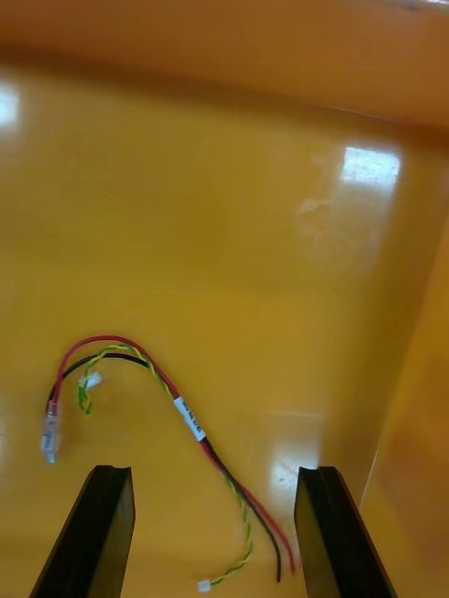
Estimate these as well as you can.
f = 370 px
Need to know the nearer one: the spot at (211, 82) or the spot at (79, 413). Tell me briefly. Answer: The spot at (211, 82) is closer to the camera.
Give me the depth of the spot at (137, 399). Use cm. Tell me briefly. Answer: Maybe 17.3 cm.
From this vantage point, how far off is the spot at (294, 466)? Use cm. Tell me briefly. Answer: I'd say 18.5 cm.
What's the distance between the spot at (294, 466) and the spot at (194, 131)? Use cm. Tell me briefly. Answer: Estimated: 16.3 cm.
